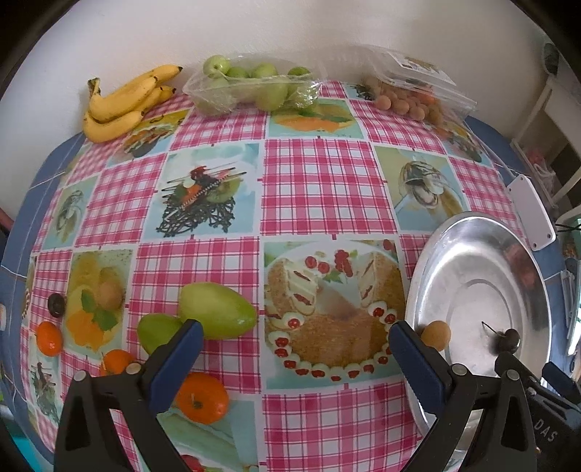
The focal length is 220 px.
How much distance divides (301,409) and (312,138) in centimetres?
26.2

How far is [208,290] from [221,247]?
55 mm

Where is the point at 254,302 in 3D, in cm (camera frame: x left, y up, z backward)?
(3.0, -3.6, -16.3)

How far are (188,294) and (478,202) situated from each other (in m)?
0.330

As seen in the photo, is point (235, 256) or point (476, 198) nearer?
point (235, 256)

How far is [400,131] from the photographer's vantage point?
0.245 m

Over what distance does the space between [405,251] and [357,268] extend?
5.0cm

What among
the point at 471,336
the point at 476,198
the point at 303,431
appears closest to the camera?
the point at 303,431

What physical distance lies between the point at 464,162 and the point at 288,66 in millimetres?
312

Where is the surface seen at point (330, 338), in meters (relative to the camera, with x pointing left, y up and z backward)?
(-0.026, -0.061, -0.153)

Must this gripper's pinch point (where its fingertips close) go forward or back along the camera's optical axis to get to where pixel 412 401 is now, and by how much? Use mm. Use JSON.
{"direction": "back", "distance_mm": 25}

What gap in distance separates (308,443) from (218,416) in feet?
0.226

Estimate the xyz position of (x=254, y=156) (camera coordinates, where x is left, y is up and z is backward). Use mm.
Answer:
(43, 106, -219)

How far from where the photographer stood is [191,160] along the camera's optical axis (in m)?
0.217

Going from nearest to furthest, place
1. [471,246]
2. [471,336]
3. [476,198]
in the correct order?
[471,336], [471,246], [476,198]

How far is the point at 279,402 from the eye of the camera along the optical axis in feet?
0.440

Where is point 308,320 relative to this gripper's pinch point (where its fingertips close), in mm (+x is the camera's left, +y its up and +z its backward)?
(-11, -13, -28)

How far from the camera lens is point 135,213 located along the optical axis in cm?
19.2

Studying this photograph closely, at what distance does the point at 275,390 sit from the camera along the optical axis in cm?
13.8

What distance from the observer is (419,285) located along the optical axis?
13.7 cm

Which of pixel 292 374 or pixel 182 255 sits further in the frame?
pixel 182 255

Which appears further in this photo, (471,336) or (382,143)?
(382,143)

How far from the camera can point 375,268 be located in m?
0.175

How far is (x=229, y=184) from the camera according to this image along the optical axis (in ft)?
0.670

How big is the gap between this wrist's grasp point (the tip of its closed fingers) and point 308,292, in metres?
0.038

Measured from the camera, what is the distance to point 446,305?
161 millimetres

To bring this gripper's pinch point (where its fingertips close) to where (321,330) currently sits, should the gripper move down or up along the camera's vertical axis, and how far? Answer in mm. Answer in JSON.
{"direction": "down", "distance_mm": 20}
